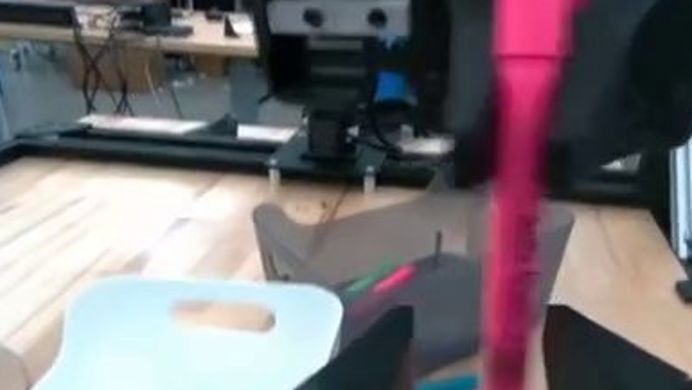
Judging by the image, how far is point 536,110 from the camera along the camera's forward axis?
3.76 inches

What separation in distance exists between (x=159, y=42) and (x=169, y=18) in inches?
6.79

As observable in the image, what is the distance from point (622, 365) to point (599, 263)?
47.4cm

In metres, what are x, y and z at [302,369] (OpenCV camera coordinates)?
(-0.024, 0.098, 0.327)

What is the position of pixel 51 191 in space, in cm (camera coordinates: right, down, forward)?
(-30.3, -0.2, 65.5)

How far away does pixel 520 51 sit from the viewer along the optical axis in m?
0.10

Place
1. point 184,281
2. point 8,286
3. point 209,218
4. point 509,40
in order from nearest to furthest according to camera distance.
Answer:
point 509,40 < point 184,281 < point 8,286 < point 209,218

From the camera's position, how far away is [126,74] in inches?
89.21

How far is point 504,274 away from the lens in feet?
0.32

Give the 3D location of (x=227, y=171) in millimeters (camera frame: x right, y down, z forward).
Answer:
(-135, -26, 711)

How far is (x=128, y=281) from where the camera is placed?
1.079 feet

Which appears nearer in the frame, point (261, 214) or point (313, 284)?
point (313, 284)

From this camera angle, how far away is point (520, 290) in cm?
9.7

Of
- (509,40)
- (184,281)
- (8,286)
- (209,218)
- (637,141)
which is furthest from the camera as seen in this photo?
(209,218)

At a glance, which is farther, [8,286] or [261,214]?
[8,286]

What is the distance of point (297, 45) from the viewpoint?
192 millimetres

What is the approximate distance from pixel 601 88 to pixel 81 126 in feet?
2.65

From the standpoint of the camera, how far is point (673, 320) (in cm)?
41.8

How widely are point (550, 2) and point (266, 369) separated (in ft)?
0.93

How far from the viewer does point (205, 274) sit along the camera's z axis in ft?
1.62

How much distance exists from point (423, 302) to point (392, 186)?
334 mm

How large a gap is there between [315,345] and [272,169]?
374mm

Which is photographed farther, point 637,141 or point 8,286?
point 8,286
